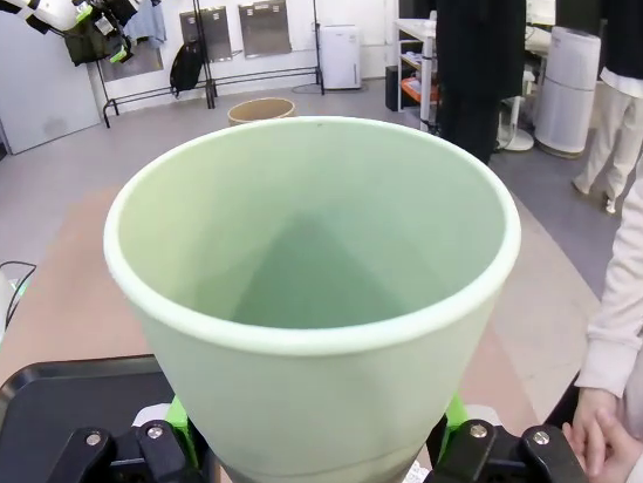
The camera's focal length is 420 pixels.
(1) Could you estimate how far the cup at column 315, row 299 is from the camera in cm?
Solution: Approximately 13.7 cm
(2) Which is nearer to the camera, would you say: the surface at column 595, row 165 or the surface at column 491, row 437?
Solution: The surface at column 491, row 437
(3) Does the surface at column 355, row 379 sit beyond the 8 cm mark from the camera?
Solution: No
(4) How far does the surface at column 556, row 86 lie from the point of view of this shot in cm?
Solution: Approximately 230.4 cm
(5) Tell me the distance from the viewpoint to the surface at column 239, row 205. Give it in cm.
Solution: Approximately 11.5 cm
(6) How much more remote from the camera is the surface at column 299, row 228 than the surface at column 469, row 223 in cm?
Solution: Approximately 3.2 cm
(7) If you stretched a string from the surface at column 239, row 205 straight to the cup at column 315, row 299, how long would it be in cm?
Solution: Approximately 4.2 cm
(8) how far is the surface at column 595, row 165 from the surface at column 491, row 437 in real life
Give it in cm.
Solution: Approximately 250.8 cm
